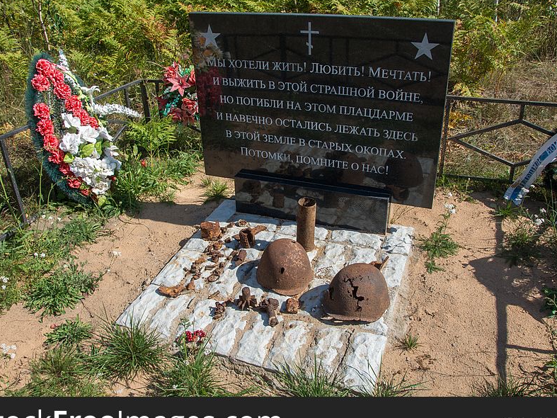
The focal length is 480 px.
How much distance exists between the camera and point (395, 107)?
405 cm

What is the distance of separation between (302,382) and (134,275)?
2.01 m

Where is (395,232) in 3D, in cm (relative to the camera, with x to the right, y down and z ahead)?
(115, 23, 469)

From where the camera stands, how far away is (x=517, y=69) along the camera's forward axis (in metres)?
8.64

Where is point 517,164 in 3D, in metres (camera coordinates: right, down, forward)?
(2.74, -0.51, 5.50)

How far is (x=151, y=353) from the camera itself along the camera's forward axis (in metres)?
3.39

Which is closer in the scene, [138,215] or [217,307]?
[217,307]

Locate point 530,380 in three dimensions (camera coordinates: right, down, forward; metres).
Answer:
(1.68, 1.15, 3.19)

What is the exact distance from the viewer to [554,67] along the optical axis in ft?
27.9

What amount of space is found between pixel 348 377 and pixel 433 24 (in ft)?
8.71

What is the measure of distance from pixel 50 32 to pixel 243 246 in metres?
6.31

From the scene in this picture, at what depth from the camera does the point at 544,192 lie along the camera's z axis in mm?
5233

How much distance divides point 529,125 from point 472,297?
2.44m

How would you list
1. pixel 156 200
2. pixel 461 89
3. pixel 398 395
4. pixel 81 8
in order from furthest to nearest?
pixel 81 8
pixel 461 89
pixel 156 200
pixel 398 395

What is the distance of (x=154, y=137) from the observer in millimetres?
5985

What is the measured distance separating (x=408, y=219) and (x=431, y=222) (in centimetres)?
23

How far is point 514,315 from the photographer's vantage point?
378 cm

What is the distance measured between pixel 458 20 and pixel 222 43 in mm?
4944

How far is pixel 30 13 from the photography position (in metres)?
8.42

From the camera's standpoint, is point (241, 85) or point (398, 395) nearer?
point (398, 395)

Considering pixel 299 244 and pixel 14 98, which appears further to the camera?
pixel 14 98

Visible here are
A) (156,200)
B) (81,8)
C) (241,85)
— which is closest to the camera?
(241,85)

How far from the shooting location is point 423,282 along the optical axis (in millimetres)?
4157
